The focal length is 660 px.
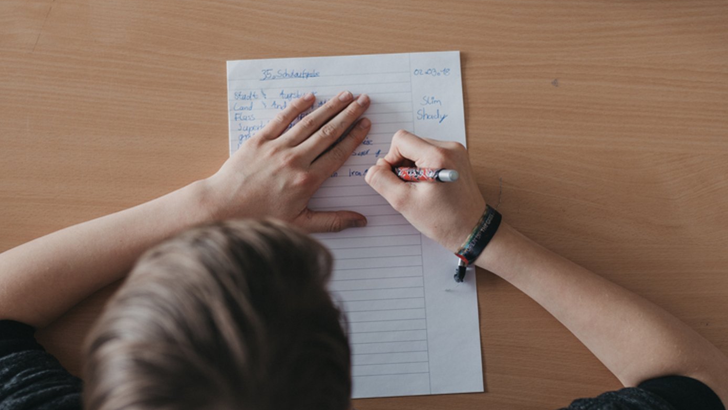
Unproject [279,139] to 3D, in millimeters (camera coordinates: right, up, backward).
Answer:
(-102, 78, -793)

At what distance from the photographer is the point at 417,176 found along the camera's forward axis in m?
0.77

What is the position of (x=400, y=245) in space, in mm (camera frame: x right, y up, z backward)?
(42, -49, -801)

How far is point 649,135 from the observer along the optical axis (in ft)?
2.81

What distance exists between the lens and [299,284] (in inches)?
17.7

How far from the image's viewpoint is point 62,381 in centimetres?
65

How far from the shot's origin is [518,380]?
789 millimetres

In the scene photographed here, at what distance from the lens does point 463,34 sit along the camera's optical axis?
0.86m

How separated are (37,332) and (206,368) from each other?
0.47 meters

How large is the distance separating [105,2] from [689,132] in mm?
742

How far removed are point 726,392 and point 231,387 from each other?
23.8 inches

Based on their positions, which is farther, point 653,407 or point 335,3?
point 335,3

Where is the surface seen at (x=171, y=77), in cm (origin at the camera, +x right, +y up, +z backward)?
(-24, 16, -81)

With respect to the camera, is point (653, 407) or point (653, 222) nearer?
point (653, 407)

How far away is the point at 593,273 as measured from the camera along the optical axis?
0.79 metres

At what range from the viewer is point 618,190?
2.75ft

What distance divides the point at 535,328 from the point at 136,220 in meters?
0.48

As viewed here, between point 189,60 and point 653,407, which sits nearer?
point 653,407

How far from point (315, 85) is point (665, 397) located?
0.53 m

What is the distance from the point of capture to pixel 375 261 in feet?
2.60

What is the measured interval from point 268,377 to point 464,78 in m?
0.56
